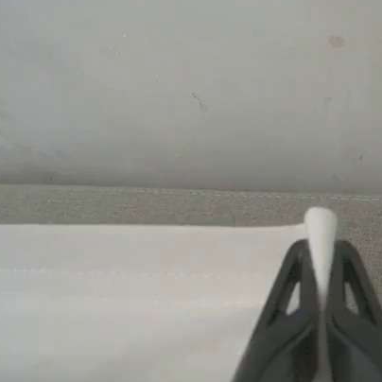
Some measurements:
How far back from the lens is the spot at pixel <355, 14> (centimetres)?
roughly 25.2 centimeters
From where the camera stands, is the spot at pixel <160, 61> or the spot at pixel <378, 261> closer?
the spot at pixel <378, 261>
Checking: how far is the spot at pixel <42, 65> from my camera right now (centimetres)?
roughly 40.9 centimeters
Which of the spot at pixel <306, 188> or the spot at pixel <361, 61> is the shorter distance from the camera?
the spot at pixel <361, 61>
